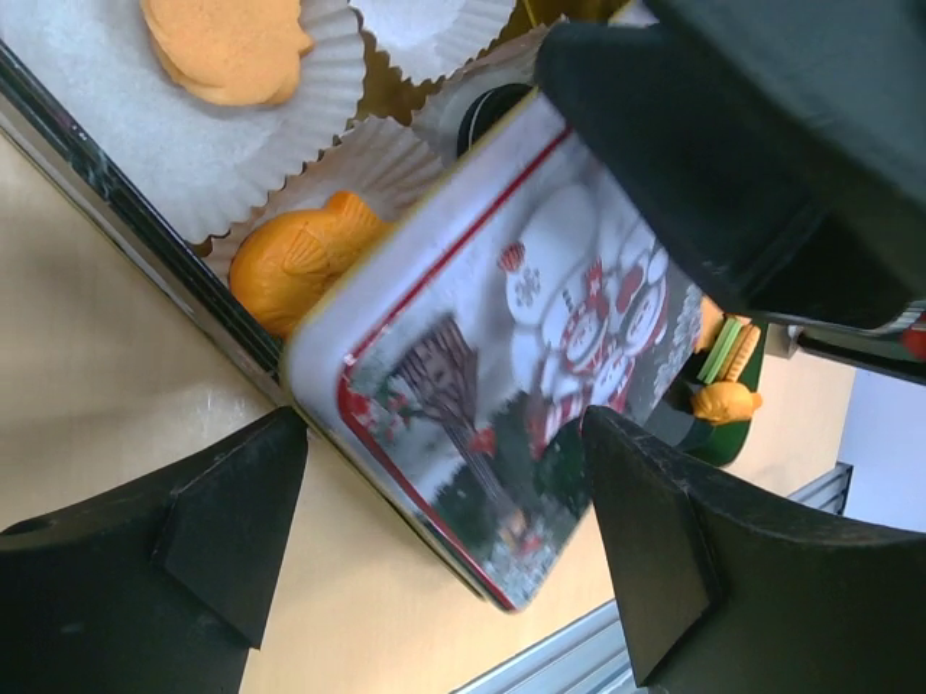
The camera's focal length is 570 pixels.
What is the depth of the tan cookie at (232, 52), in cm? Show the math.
Actual size ≈ 3.6 cm
Opposite edges: (155, 52), (306, 52)
Size in the image = 306 − 155 = 151 px
Depth = focal length × actual size / size in the image = 570 × 3.6 / 151 = 13.6 cm
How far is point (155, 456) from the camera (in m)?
0.159
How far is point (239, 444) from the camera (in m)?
0.111
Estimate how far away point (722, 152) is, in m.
0.128
